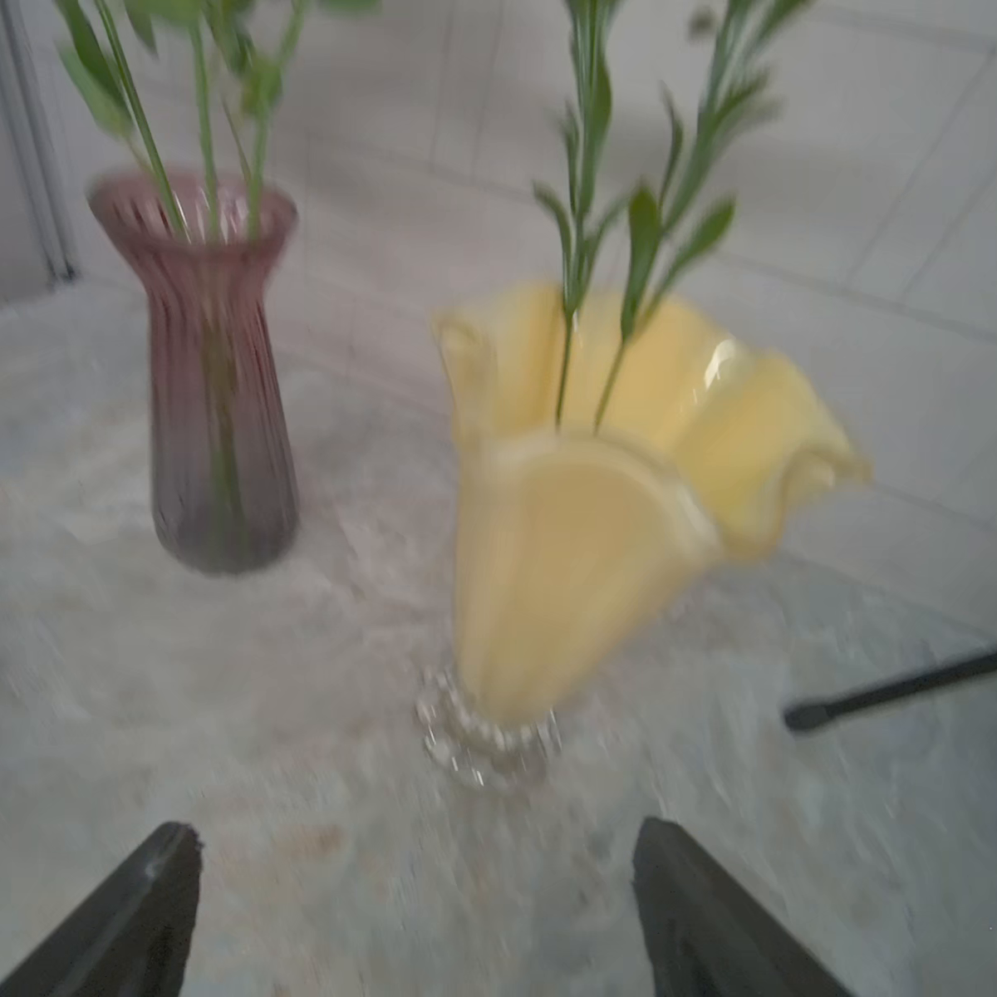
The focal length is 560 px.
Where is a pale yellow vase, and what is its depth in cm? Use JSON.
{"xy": [600, 517], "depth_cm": 16.9}
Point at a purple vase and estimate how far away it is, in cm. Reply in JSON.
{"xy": [223, 493], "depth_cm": 38.3}
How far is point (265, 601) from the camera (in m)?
0.40
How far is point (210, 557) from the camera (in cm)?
40.2
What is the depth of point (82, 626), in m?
0.37
